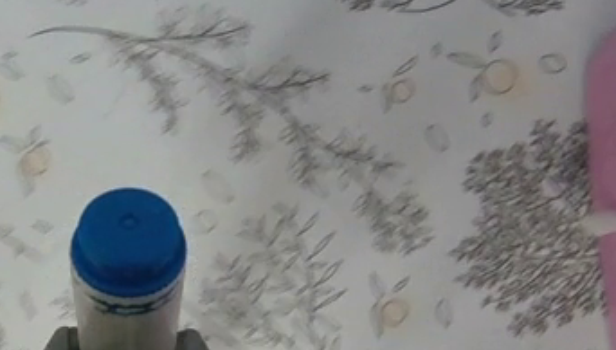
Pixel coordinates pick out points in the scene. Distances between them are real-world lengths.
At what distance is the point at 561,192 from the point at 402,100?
2.00 inches

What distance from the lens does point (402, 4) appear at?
0.753 feet

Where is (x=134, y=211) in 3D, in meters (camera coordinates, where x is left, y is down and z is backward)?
(0.023, 0.005, -0.100)

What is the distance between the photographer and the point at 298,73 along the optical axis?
23.1 centimetres

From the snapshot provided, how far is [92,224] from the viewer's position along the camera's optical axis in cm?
9.8

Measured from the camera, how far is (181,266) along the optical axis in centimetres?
10.2

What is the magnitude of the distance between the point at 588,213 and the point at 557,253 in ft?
0.044

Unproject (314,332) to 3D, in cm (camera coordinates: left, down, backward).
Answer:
(-0.1, 4.8, -24.1)

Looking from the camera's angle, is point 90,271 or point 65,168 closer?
point 90,271

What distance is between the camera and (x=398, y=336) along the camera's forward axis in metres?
0.242

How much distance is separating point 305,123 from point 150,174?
4.8 centimetres

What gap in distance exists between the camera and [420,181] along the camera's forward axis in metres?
0.236

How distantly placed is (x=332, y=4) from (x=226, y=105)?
0.040m

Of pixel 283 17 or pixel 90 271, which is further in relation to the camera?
pixel 283 17

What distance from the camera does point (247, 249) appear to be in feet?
0.777

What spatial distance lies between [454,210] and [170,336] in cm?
14.0

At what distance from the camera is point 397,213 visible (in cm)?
23.7

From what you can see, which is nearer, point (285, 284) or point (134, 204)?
point (134, 204)

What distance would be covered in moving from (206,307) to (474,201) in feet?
0.275

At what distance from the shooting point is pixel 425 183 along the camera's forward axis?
23.6 centimetres

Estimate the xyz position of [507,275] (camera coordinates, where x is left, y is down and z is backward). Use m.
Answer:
(-0.056, 0.029, -0.240)
